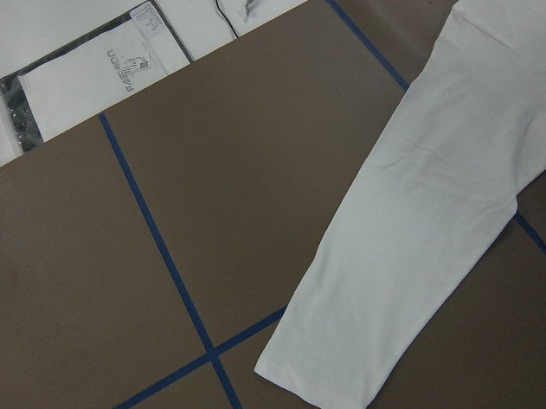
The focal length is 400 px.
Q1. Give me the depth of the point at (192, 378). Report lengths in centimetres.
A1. Around 47 centimetres

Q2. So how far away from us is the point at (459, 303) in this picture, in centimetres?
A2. Around 46 centimetres

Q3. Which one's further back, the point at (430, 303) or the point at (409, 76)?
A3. The point at (409, 76)

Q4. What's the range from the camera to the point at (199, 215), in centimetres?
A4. Around 54 centimetres

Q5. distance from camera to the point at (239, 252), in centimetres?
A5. Around 52 centimetres

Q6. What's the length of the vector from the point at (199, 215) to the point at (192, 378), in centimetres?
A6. Around 20 centimetres

